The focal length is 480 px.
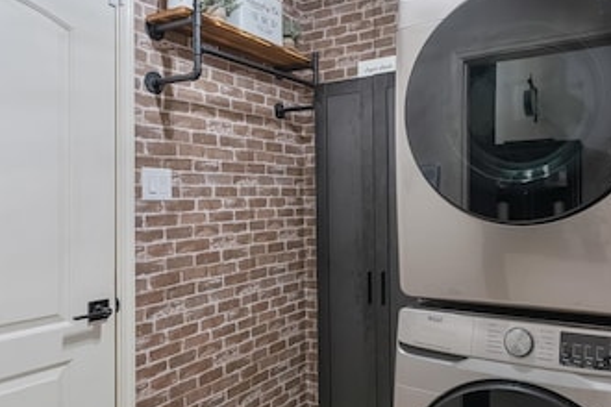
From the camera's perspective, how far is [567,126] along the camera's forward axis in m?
1.13

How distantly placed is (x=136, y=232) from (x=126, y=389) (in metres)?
0.63

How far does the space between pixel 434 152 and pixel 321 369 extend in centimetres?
136

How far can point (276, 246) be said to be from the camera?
2.81m

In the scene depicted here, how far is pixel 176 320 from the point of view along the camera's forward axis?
7.51ft

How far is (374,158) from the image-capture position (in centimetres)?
213

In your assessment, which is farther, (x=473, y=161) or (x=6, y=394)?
(x=6, y=394)

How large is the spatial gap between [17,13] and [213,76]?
0.84 m

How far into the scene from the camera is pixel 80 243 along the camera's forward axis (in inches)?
76.9

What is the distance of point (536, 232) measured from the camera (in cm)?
118

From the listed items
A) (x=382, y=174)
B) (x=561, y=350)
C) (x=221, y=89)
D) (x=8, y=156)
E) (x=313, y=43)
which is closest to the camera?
(x=561, y=350)

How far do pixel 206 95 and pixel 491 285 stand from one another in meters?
1.69

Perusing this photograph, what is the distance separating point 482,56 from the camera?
1262 mm

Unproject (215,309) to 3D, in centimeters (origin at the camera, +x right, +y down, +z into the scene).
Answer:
(-41, 52, 245)

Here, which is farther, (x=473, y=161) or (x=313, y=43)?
(x=313, y=43)

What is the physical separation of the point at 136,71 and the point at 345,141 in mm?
921

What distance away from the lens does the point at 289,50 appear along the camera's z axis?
104 inches

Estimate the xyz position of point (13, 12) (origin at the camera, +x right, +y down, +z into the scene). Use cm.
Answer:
(-95, -65, 180)

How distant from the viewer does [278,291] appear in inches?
111

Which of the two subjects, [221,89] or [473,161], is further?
[221,89]

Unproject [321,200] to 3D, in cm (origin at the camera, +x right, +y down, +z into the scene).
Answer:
(9, -1, 231)

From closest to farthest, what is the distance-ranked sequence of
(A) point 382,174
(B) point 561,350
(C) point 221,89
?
(B) point 561,350 < (A) point 382,174 < (C) point 221,89

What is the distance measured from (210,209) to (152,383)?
2.64 ft
